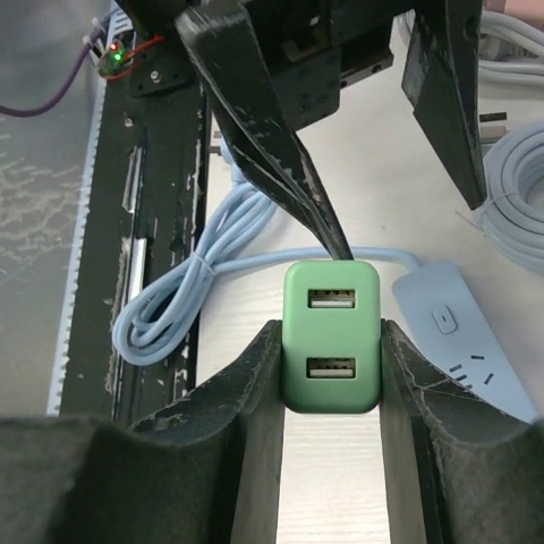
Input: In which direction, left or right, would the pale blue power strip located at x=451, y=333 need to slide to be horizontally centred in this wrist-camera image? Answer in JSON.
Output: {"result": "left"}
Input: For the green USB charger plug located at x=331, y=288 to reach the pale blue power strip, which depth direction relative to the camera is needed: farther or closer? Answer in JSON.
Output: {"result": "farther"}
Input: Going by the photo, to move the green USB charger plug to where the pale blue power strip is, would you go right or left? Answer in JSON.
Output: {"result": "right"}
